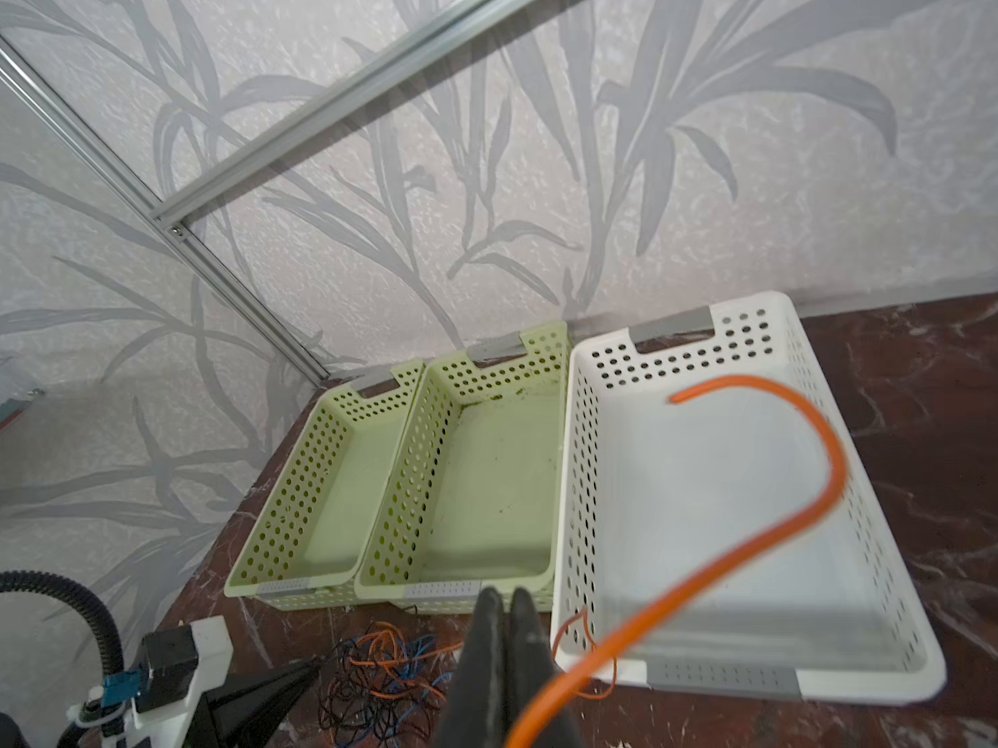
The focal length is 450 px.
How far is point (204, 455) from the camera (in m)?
0.804
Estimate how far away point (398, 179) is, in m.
0.588
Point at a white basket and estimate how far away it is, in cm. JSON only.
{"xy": [682, 478], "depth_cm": 42.7}
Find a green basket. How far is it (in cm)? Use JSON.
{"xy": [303, 551], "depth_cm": 61.0}
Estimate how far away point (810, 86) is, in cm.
38.7
